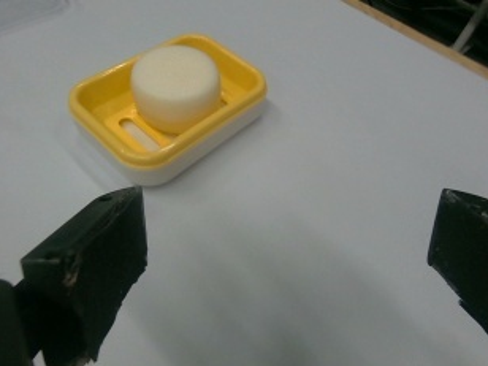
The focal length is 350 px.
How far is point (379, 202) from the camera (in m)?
0.259
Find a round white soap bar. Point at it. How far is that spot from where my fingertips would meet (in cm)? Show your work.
Where the fingertips would meet: at (280, 209), depth ≈ 11.2 cm
Round white soap bar: at (175, 84), depth ≈ 23.6 cm
Ahead = object depth - fingertip depth = 23.6 - 11.2 = 12.4 cm
Right of the fingertips ≈ -6.2 cm
Down from the fingertips ≈ -7.9 cm
Distance = √(ahead² + right² + down²) = √(12.4² + (-6.2)² + (-7.9)²) = 16.0 cm
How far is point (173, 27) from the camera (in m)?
0.352
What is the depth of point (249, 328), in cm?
19.8
